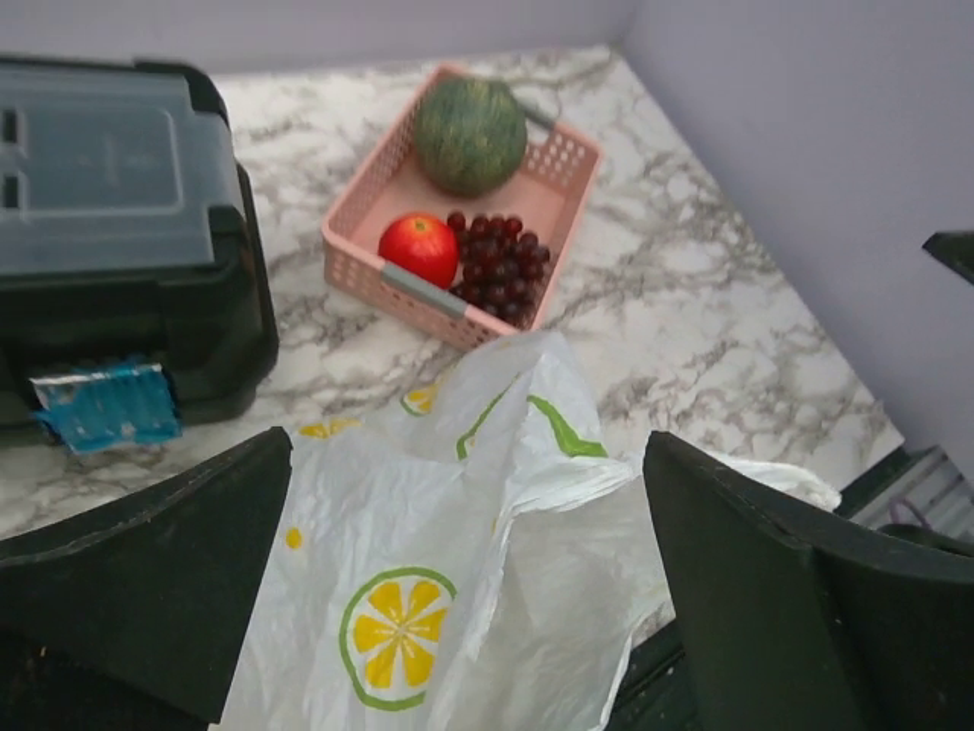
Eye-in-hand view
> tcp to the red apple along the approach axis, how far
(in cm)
35.5 cm
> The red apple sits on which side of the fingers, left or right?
left
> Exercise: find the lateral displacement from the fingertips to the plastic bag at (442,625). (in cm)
left 1.6 cm
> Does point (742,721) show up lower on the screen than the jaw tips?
yes
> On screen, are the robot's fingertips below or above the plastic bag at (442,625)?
above
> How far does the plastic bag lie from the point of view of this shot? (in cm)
27.1 cm
